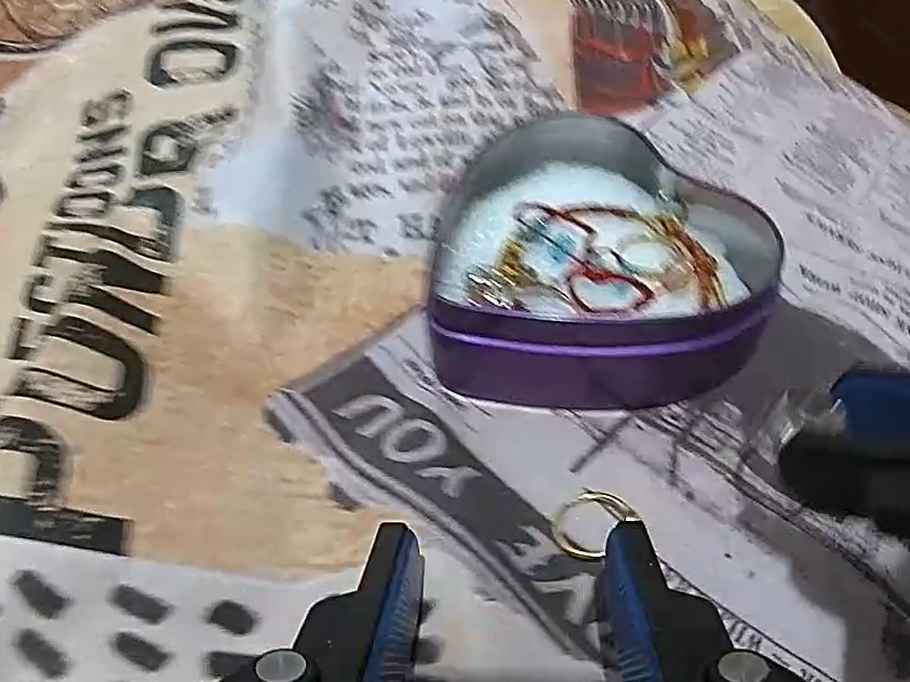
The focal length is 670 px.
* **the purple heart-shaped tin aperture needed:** 9.2 cm
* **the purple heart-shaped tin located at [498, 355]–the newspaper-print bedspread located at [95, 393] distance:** 9.8 cm
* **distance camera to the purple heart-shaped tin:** 16.6 cm
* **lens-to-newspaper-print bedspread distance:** 12.8 cm
